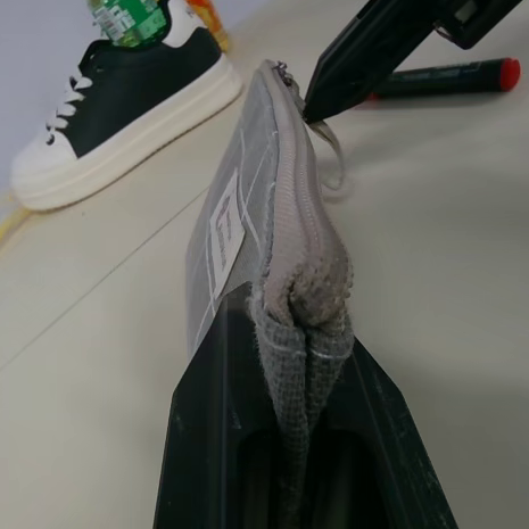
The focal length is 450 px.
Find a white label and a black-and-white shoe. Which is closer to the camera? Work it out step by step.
White label: at (225, 226), depth ~ 14.0 cm
Black-and-white shoe: at (125, 125), depth ~ 43.1 cm
Compare the depths: 14.0 < 43.1
Answer: white label
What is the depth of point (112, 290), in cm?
30.0
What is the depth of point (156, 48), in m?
0.42
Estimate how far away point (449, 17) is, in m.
0.19
